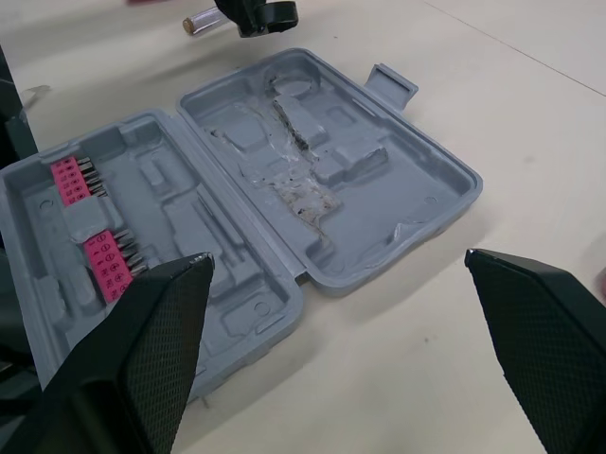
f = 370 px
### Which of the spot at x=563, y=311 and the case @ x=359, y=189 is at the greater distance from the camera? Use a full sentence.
Measured from the camera, the farther of the spot at x=563, y=311 and the case @ x=359, y=189 is the case @ x=359, y=189.

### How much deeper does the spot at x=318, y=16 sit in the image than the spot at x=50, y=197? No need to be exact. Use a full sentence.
Measured from the camera, the spot at x=318, y=16 sits behind the spot at x=50, y=197 by 137 millimetres.

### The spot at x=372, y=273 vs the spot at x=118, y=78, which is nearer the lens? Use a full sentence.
Checking the spot at x=372, y=273 against the spot at x=118, y=78, the one with less depth is the spot at x=372, y=273.

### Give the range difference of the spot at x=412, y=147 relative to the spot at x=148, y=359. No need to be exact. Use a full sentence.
Compared with the spot at x=148, y=359, the spot at x=412, y=147 is farther from the lens by 183 millimetres.

